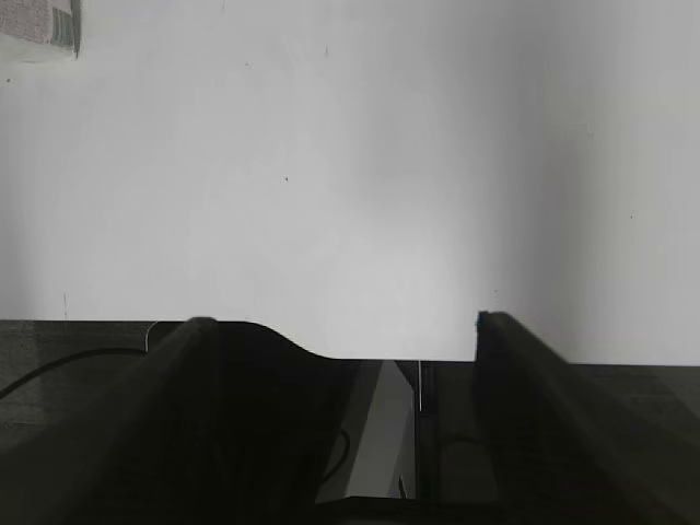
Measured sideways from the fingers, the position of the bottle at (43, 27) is 16.8 centimeters to the left.
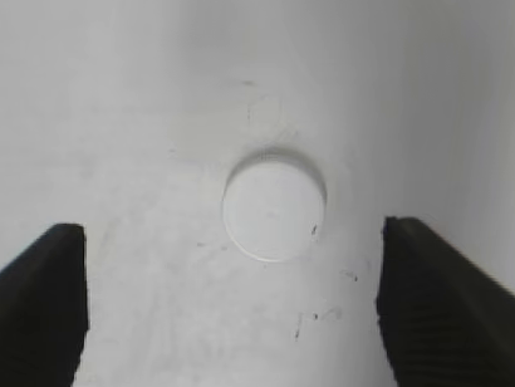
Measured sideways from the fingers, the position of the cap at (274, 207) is 1.6 centimeters to the right.
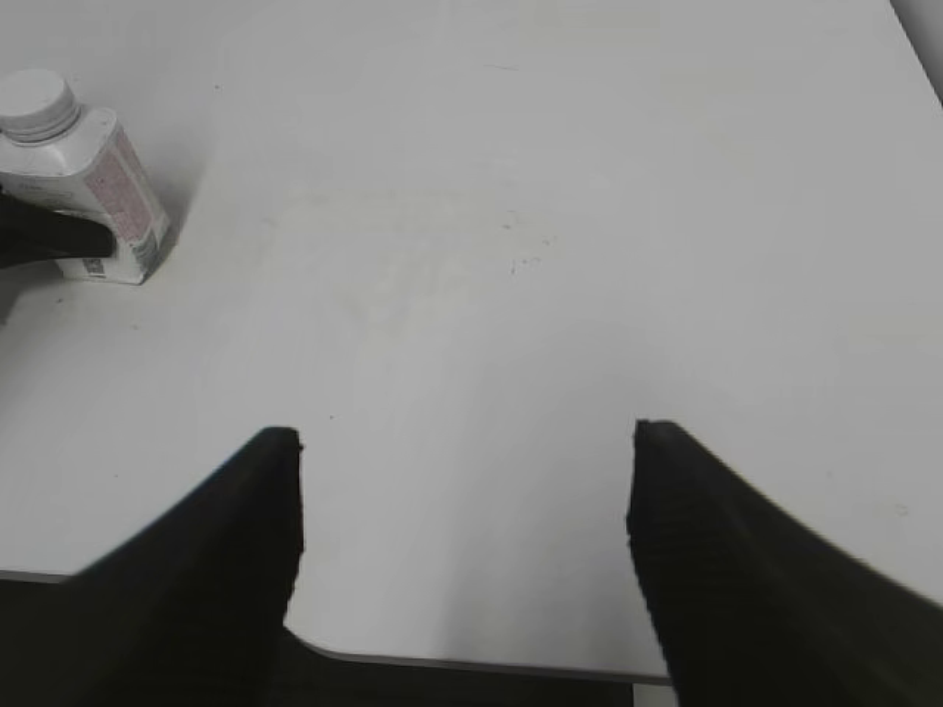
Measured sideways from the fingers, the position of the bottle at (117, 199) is 19.0 centimeters to the left.
